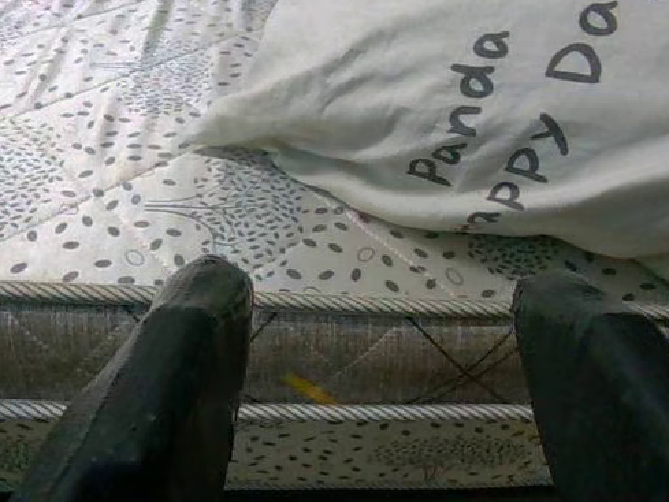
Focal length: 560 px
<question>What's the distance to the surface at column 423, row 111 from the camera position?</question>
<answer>29 cm</answer>
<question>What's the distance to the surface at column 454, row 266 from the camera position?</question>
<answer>33 cm</answer>
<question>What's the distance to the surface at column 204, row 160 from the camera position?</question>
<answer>37 cm</answer>
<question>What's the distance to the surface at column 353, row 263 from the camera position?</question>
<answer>32 cm</answer>
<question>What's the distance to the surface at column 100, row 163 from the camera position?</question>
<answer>36 cm</answer>
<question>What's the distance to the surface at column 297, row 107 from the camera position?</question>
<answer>31 cm</answer>
